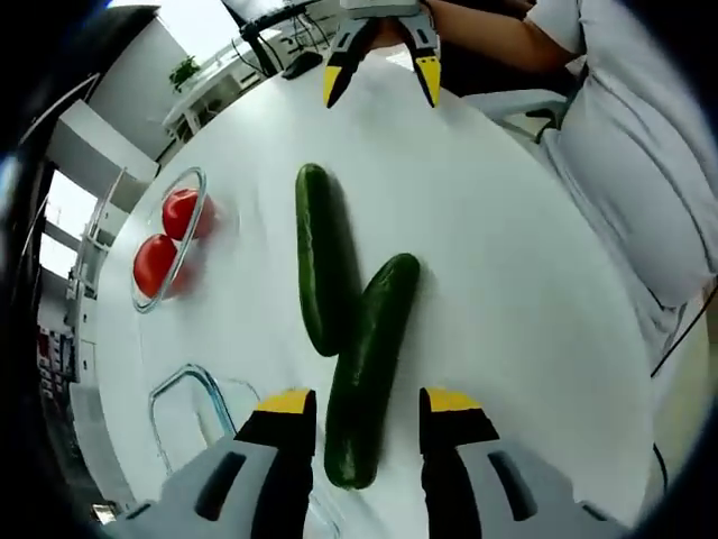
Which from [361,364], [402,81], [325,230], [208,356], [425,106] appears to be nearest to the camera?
[361,364]

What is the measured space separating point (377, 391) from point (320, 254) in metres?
0.091

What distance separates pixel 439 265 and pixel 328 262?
7.4 cm

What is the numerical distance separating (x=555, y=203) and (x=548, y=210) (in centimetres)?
1.3

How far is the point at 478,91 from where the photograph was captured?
304mm

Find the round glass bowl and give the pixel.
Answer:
(147, 294)

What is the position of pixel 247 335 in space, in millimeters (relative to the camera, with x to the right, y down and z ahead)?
(-102, 53, 179)

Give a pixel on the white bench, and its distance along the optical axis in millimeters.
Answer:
(516, 293), 134 millimeters

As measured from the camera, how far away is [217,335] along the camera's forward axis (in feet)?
0.621

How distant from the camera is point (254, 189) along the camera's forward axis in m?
0.236

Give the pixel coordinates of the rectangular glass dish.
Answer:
(177, 407)

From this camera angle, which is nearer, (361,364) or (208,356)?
(361,364)

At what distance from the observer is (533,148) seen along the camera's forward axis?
251 millimetres

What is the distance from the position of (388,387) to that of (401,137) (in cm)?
21.3

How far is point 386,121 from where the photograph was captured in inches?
8.44

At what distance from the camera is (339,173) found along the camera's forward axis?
0.206 meters

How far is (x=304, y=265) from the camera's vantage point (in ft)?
0.490

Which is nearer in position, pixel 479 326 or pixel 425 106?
pixel 479 326

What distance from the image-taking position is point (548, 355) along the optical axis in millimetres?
116

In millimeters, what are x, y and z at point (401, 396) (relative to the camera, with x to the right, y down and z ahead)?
(22, 79, 135)
